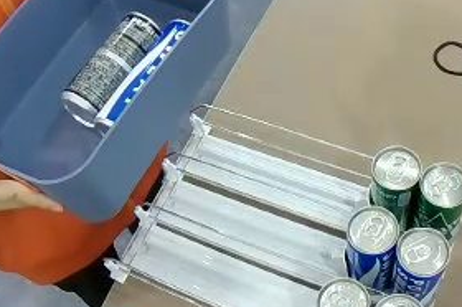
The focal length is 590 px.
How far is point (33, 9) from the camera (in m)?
0.561
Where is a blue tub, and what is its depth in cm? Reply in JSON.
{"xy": [9, 91], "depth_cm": 56.6}
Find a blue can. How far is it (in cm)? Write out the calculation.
Pixel: (372, 231)
Endpoints: (346, 245), (395, 251)
Size in pixels = √((395 - 346)² + (251 - 245)²) = 49 px
True size ≈ 4.8 cm
Depth = focal length × true size / size in pixels = 590 × 4.8 / 49 = 57.8 cm
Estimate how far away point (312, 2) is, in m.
0.935
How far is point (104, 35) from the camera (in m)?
0.654
